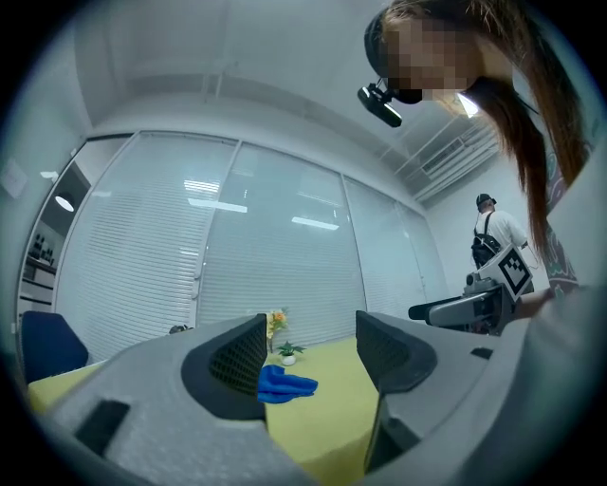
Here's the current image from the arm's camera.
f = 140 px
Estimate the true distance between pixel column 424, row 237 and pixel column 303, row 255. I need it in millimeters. 2244mm.
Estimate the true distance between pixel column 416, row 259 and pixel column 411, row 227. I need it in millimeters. 539mm.
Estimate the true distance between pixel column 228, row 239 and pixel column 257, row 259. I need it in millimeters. 206mm.
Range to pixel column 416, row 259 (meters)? 1.614m.
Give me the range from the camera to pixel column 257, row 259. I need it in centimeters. 79.0cm.
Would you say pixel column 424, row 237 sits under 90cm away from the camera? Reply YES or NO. NO.
